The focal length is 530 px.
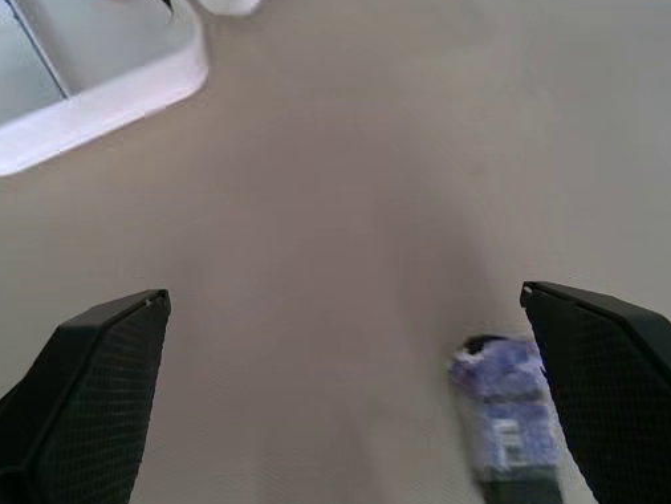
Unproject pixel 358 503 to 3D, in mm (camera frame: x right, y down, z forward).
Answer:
(6, 61, 127)

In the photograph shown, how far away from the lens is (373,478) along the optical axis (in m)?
0.130

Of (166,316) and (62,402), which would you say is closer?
(62,402)

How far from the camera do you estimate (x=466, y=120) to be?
18.3 centimetres

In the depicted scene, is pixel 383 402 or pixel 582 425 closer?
pixel 582 425

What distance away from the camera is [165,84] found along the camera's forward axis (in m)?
0.163

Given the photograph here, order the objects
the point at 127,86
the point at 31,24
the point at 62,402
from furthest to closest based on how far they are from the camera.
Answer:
the point at 31,24 > the point at 127,86 > the point at 62,402

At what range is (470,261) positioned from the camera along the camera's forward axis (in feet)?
0.516

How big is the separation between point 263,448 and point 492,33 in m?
0.173

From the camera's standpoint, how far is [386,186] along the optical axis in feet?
0.550

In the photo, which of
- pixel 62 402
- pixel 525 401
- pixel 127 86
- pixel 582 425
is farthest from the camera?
pixel 127 86

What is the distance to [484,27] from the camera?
0.206 m

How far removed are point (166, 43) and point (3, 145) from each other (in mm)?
69

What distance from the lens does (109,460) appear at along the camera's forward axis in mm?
69

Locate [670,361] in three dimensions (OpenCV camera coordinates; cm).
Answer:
(4.3, 1.4, 6.8)

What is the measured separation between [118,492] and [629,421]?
71mm

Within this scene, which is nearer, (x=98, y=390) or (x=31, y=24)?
(x=98, y=390)

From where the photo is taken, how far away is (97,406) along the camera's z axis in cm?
6.7

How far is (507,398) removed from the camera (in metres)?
0.128

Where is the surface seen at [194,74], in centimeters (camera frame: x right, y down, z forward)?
(-4.6, -5.8, 16.8)

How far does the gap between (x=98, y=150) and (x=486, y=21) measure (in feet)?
0.503

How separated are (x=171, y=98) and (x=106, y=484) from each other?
0.427 feet

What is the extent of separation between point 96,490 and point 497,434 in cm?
9.5
